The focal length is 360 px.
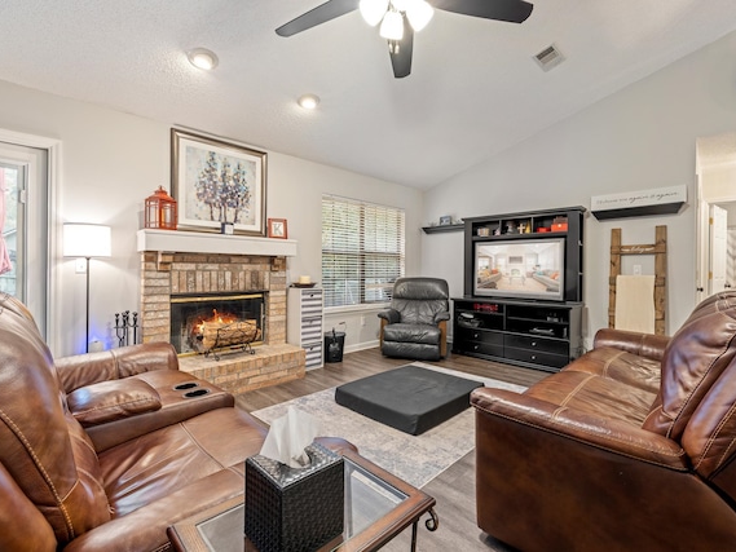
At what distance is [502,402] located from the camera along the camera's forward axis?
1494mm

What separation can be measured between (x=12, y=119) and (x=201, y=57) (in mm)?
1518

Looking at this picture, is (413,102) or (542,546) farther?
(413,102)

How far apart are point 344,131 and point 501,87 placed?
174cm

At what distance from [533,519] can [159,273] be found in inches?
138

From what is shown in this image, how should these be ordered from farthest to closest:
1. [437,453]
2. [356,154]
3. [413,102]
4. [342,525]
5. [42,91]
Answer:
[356,154] → [413,102] → [42,91] → [437,453] → [342,525]

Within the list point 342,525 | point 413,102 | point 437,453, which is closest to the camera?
point 342,525

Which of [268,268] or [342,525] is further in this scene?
[268,268]

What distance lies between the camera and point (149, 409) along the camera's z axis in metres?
1.60

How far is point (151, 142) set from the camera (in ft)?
11.6

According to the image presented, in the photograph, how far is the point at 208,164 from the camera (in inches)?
153

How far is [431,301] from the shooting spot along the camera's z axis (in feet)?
17.3

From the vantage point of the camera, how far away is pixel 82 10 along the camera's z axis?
2401 mm

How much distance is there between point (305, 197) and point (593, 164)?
3.62 meters

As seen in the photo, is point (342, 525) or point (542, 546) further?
point (542, 546)

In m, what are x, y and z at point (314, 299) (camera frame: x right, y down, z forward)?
(-0.63, 0.28, 4.40)

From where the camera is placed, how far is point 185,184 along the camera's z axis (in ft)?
12.3

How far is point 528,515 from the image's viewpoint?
1.44 metres

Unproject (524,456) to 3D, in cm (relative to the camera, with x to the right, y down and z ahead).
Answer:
(63, 73, 144)

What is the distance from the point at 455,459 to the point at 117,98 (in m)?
3.90

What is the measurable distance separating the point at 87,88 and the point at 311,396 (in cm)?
317

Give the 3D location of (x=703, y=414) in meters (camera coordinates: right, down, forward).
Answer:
(1.05, 0.43, 1.09)

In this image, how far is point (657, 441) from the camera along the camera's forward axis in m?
1.16
